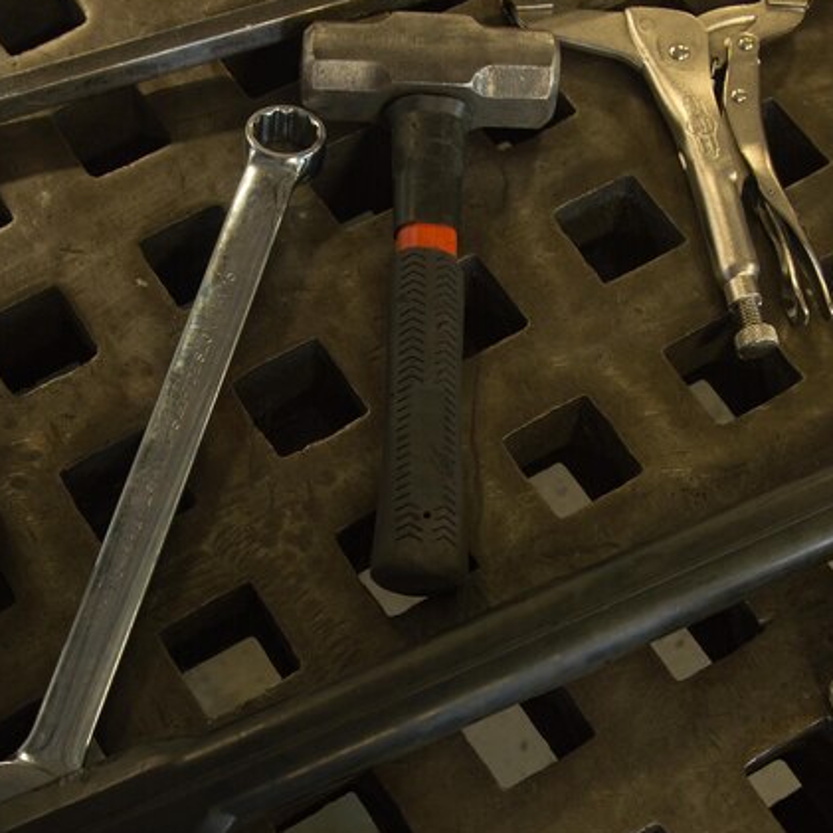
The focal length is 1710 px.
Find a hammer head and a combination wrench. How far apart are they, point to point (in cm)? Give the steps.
Hammer head: pixel (432, 68), depth ~ 71.2 cm
Combination wrench: pixel (159, 462), depth ~ 67.2 cm
Gap in the image plane ~ 20.1 cm
Depth gap = 71.2 - 67.2 = 4.0 cm
Distance = sqrt(gap in the image plane**2 + depth gap**2) = sqrt(20.1**2 + 4.0**2) = 20.5 cm
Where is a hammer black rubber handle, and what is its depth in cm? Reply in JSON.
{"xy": [424, 359], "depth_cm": 68.1}
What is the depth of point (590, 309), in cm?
72.3
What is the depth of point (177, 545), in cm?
68.4
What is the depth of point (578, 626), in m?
0.639
